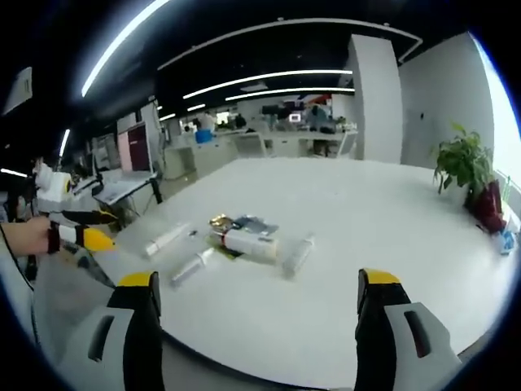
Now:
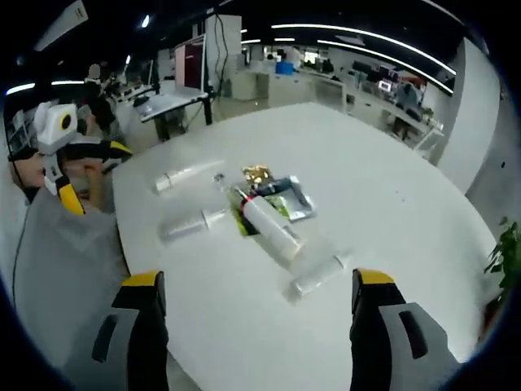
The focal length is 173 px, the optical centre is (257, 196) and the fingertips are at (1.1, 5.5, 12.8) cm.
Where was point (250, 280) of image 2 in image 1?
[253, 281]
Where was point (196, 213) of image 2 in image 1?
[191, 257]
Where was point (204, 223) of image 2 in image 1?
[200, 261]
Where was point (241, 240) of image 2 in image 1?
[232, 263]
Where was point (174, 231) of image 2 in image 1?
[178, 276]
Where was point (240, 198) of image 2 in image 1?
[218, 237]
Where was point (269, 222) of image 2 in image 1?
[247, 242]
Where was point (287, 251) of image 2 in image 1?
[268, 252]
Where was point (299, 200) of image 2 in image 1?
[260, 225]
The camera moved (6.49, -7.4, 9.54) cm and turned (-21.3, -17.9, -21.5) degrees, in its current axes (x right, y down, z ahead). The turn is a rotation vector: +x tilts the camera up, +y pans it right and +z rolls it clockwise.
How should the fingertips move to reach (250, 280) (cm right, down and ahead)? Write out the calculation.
Match in image 1: (253, 281)
Lens distortion: small
Corrected for the turn = (253, 281) rotated by (21.3, 17.9, 21.5) degrees = (288, 216)
Shift in y = 216 − 280 = -64 px
Pixels from centre = 216 − 196 = 20 px
Depth = (focal length × move down − pixels from centre × move ahead) ÷ shift = (173 × (-7.4) − 20 × 9.54) ÷ (-64) = (-1280.2 − 190.8) ÷ (-64) = -1471 ÷ (-64) = 23.0 cm
Right of the camera ≈ -1.1 cm
Down from the camera ≈ 12.2 cm
From the fingertips = (right, down, depth) − fingertips = (-1.1, 12.2, 23.0) − (1.1, 5.5, 12.8) = (-2.2, 6.7, 10.2) cm
Between the fingers? no
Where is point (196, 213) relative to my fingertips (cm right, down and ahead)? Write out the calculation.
Match in image 1: (191, 257)
Lens distortion: too large to triangulate
Estimated depth ≈ 28.8 cm
Right of the camera ≈ -10.6 cm
Down from the camera ≈ 3.0 cm
From the fingertips = (right, down, depth) − fingertips = (-10.6, 3.0, 28.8) − (1.1, 5.5, 12.8) = (-11.7, -2.5, 16.0) cm
Between the fingers? no
